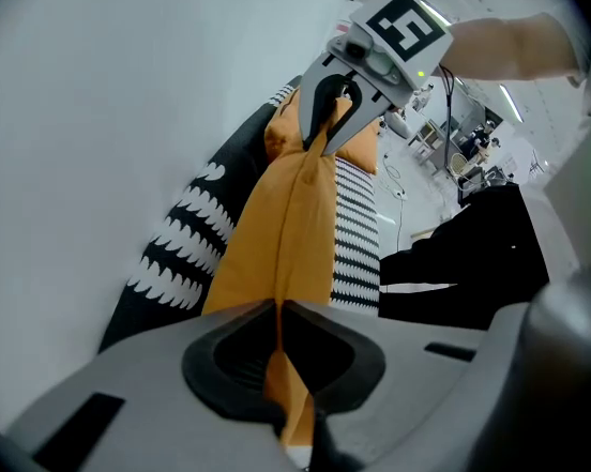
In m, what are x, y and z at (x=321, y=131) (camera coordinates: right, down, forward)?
(0.033, -0.120, 0.165)

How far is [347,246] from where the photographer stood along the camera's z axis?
64.2cm

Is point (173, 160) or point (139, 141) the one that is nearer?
point (139, 141)

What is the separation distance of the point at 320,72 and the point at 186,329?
0.236 metres

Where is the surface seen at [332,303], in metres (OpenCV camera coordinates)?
(0.127, 0.229, 0.534)

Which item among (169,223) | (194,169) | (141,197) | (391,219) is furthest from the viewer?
(391,219)

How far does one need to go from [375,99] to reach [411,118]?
16.740ft

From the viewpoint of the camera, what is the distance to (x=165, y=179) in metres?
0.175

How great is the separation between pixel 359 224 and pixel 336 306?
1.222ft

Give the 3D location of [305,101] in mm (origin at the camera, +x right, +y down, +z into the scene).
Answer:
(14, -145, 142)

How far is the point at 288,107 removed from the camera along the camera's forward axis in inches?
13.05

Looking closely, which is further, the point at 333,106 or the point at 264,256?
the point at 333,106

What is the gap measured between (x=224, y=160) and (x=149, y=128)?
175 mm

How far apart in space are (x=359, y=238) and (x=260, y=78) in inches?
26.38

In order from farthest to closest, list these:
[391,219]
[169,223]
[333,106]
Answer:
[391,219] > [169,223] > [333,106]

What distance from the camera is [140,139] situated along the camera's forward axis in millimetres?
106

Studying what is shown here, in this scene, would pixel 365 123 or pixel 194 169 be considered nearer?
pixel 365 123

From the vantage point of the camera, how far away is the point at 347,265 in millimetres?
609

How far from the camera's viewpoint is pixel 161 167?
0.514ft

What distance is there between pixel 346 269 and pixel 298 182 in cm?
53.0

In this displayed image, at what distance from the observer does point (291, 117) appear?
325mm

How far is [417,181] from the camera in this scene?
7.178 feet

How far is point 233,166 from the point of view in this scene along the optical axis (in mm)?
290
